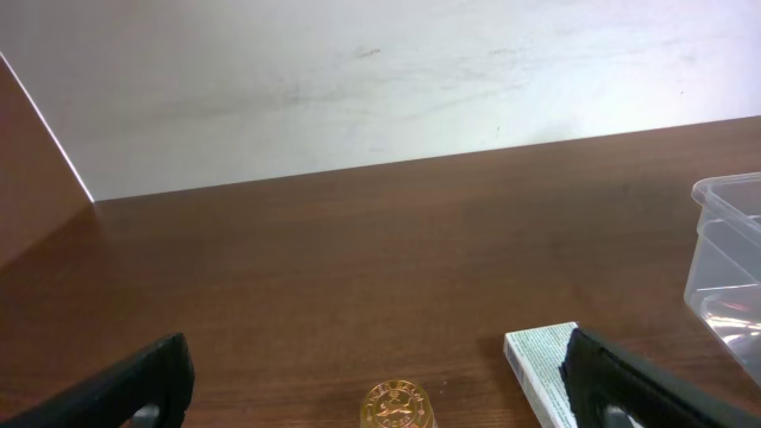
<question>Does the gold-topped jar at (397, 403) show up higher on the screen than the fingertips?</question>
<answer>No.</answer>
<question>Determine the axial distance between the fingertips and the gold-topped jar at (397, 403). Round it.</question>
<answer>7 cm.</answer>
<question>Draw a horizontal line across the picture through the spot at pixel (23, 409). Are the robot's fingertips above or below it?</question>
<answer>Above.</answer>
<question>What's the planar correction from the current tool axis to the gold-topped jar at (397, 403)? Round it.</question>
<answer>1 cm right, then 11 cm down.</answer>
